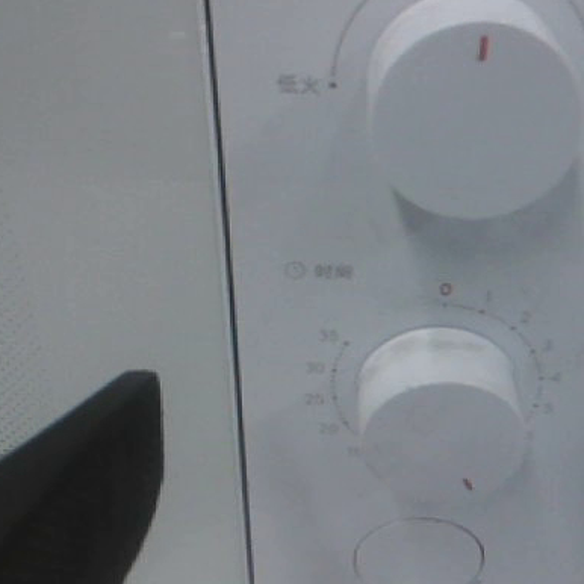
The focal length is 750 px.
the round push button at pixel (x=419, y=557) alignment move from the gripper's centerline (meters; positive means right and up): (+0.009, -0.084)
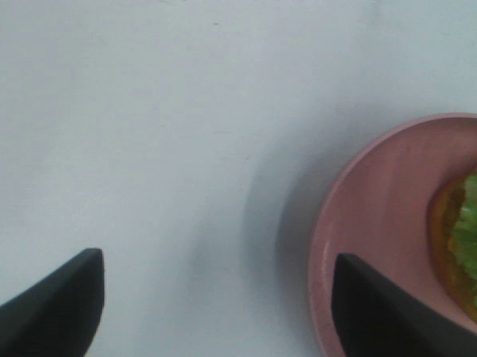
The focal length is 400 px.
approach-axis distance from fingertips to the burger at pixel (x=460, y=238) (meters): 0.092
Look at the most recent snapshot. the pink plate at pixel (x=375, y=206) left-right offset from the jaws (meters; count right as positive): +0.100
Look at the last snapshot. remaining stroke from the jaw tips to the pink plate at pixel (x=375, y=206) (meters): 0.128
